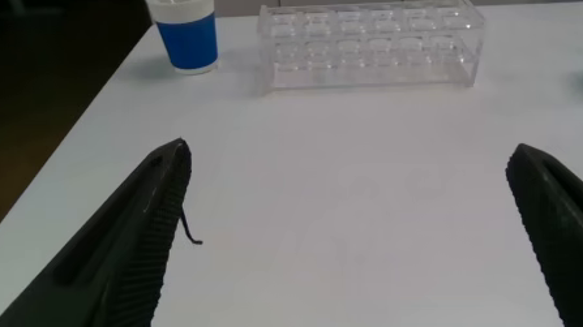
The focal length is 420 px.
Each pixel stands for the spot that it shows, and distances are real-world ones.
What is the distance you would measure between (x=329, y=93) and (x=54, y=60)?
8.163ft

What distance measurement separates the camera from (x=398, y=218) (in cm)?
32.4

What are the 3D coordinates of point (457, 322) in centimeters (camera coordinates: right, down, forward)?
(10.4, 10.0, 25.7)

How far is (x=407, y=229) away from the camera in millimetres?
316

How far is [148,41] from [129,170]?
0.970 feet

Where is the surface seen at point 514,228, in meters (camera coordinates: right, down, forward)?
(0.168, 0.049, 0.307)

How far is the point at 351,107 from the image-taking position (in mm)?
449

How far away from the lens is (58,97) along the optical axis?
7.047 feet

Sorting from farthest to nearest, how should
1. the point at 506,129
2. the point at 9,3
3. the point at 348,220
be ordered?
the point at 9,3 → the point at 506,129 → the point at 348,220

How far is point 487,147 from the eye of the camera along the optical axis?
381mm

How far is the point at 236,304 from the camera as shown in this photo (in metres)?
0.280

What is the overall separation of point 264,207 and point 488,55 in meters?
0.364

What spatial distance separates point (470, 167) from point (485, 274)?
0.112m

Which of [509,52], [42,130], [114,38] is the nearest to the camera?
[509,52]

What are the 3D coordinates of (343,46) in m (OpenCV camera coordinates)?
(0.057, -0.126, 0.454)

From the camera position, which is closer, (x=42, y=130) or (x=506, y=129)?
(x=506, y=129)

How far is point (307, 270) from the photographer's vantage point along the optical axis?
295mm

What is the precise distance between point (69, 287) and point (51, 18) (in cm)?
348.1

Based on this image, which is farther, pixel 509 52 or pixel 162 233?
pixel 509 52

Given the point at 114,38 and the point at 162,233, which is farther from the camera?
the point at 114,38

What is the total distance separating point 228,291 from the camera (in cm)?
28.7

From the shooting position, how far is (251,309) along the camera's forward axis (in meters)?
0.276

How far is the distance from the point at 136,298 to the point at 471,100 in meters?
0.434
